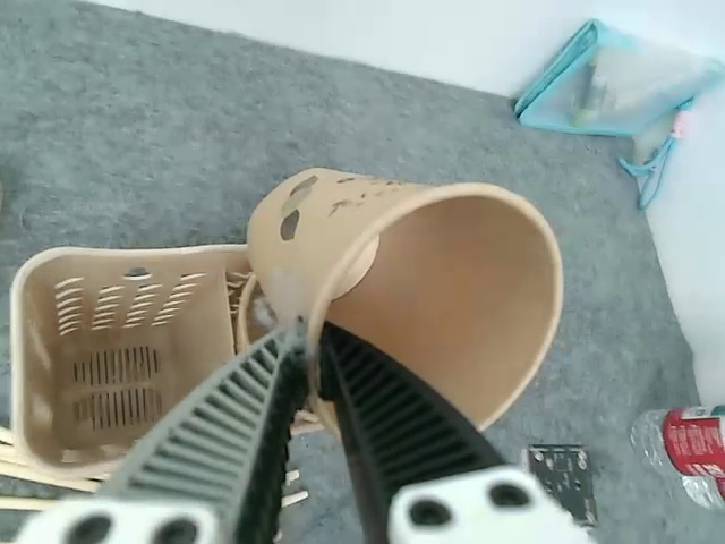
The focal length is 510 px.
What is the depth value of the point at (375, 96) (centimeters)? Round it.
about 49 centimeters

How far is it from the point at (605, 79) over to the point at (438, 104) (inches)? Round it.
about 8 inches

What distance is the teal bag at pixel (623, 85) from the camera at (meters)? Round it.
about 0.60 meters

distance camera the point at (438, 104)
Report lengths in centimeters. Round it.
about 53 centimeters

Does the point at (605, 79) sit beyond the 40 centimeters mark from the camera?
yes

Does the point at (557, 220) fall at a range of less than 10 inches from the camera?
no

